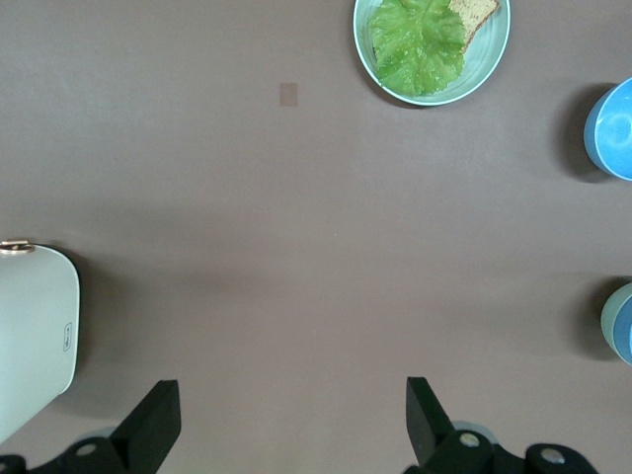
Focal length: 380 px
- Give me the depth of the surface at column 543, row 149. I need it in centimetres. No need to be exact. Just the number.
= 53
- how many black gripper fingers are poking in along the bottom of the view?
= there are two of them.
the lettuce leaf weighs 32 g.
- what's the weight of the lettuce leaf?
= 32 g
- distance from camera to the green bowl at pixel column 605, row 318, in centimetres? No need to be exact. Just the number.
= 55
- What distance separates the green bowl at pixel column 605, row 318 from the surface at column 285, row 208, in centimetres? No need to be exact. Just the number.
= 49
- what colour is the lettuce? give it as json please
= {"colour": "green"}
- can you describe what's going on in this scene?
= a gripper is over a plain greyish-brown surface, with its two black fingers showing at the bottom. there's a round dish with lettuce and a piece of bread near the top, and two cup-like containers at the right edge. a pale, rounded appliance-looking object sits on the left.
